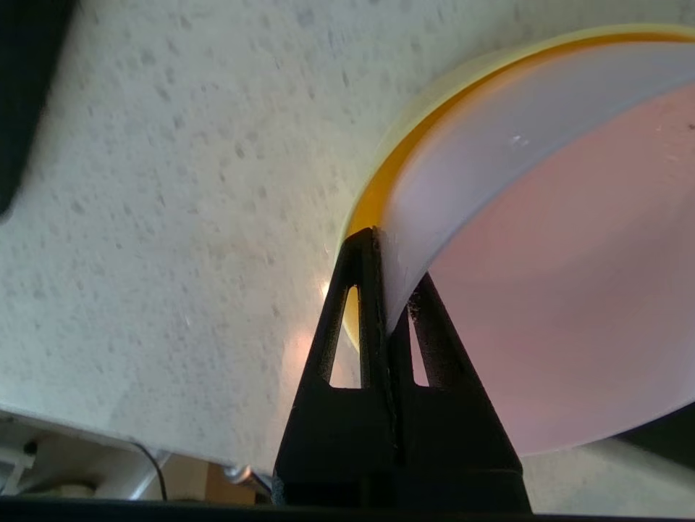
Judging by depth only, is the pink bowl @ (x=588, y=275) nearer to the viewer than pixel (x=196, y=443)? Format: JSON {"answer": true}
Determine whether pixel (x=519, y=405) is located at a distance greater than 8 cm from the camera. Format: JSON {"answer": true}
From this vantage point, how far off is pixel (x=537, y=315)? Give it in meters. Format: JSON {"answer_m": 0.164}
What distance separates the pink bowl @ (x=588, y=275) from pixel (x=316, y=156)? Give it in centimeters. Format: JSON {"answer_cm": 9.9}
